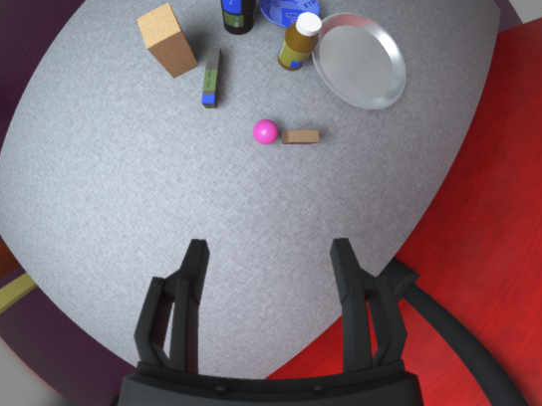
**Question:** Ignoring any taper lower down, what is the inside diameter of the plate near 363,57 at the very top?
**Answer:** 8 in

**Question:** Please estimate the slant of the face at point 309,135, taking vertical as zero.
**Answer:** 90 degrees

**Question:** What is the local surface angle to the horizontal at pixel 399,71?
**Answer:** 45 degrees

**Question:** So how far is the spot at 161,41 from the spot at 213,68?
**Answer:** 4 in

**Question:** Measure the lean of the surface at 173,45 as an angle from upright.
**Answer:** 0 degrees

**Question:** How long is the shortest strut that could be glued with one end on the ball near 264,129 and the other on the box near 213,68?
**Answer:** 3 in

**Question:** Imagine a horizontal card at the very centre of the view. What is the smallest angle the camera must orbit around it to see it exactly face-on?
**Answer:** 13 degrees

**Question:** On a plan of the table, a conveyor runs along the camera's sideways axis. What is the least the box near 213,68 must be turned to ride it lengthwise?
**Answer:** 86 degrees

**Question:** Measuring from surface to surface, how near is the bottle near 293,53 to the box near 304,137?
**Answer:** 4 in

